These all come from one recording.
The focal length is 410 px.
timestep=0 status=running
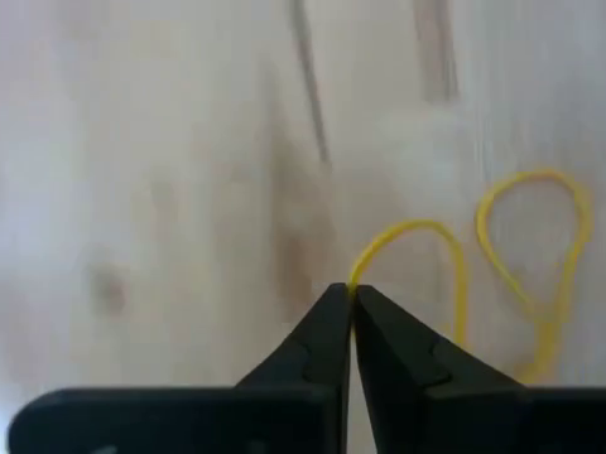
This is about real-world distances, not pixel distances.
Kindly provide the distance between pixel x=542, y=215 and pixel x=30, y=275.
around 17.2 cm
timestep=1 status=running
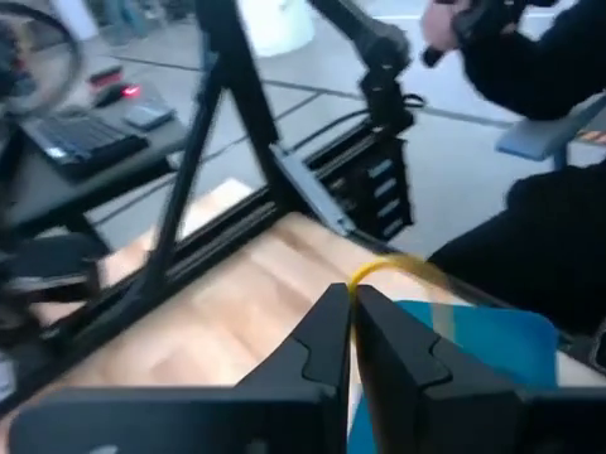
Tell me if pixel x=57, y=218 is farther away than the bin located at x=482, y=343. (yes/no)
yes
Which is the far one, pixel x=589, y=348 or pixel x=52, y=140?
pixel x=52, y=140
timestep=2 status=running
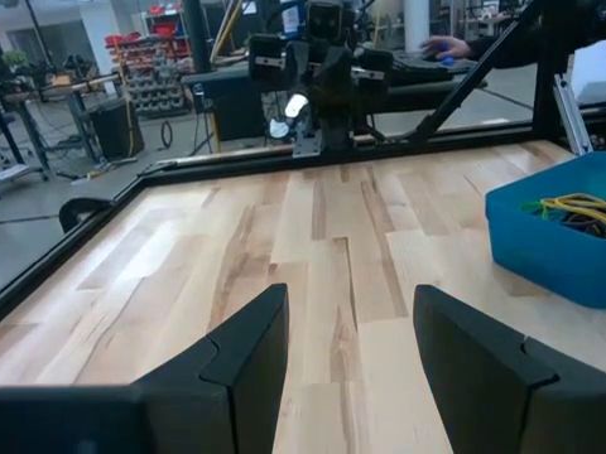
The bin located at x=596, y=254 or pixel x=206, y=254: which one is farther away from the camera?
pixel x=206, y=254
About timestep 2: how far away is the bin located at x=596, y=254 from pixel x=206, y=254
around 30.6 cm
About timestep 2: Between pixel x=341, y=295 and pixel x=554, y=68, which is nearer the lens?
pixel x=341, y=295
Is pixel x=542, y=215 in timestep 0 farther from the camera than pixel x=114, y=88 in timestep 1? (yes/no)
no
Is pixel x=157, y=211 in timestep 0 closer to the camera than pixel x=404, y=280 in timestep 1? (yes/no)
yes
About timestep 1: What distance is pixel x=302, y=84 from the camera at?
around 325.3 cm
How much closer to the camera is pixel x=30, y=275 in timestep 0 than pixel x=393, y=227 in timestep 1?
60.0 cm
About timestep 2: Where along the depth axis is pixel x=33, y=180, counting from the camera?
around 311.3 cm
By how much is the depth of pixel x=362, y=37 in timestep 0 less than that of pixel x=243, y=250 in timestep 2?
25.2 cm
